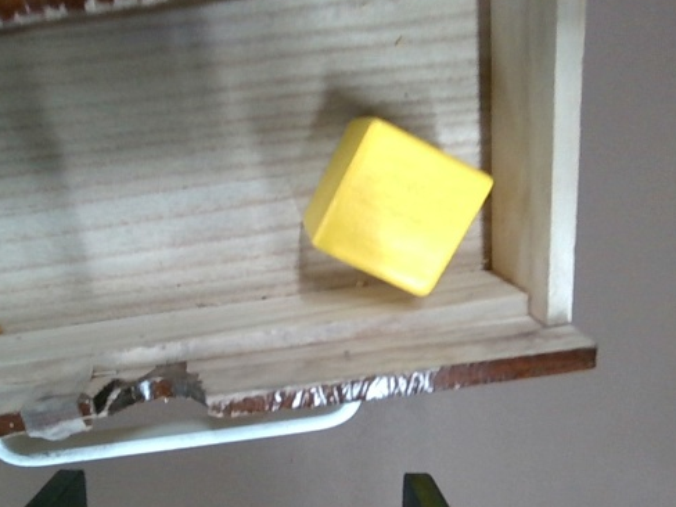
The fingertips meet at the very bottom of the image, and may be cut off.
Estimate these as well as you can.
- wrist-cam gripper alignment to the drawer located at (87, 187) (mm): left by 72, then up by 104
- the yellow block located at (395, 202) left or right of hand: right
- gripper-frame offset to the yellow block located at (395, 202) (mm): right by 51, then up by 93, then forward by 31
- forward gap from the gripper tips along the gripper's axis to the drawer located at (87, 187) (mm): 75
